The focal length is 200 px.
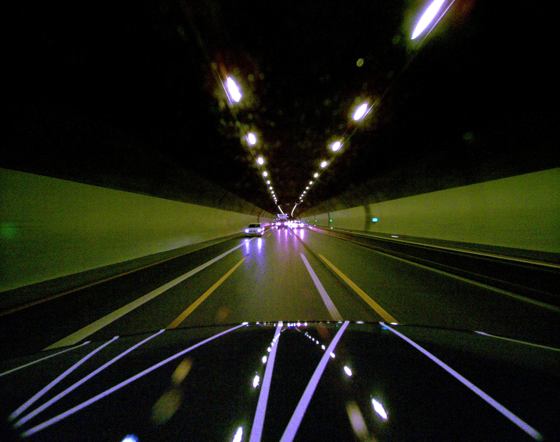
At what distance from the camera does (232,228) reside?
2610 centimetres

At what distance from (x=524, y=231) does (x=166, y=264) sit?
14.8 metres

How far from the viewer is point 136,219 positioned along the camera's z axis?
9.34m

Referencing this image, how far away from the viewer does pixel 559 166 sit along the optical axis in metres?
6.75

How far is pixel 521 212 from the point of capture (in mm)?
8111

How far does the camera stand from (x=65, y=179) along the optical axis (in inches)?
238

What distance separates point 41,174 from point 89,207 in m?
1.78

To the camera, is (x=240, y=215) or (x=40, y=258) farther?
(x=240, y=215)

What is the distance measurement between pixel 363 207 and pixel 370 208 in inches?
73.1

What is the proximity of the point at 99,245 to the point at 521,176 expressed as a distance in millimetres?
16665

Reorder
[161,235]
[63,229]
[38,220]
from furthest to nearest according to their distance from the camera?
1. [161,235]
2. [63,229]
3. [38,220]

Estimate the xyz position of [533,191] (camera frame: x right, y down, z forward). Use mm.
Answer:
(9813, -1224, 7656)

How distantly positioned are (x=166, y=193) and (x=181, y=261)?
4418mm

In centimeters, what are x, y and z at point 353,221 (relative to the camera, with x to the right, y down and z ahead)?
(1026, -18, 2793)

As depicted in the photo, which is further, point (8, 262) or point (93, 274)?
point (93, 274)

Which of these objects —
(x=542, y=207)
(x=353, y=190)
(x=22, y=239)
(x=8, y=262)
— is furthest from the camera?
(x=353, y=190)

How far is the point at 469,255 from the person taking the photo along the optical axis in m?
8.22

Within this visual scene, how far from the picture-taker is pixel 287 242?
49.0 ft

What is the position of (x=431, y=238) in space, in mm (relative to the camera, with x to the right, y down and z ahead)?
(9779, 1008, 12749)

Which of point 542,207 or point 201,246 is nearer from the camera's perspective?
point 542,207

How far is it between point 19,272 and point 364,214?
2548 cm

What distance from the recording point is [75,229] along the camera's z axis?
660 cm

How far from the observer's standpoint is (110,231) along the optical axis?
795cm
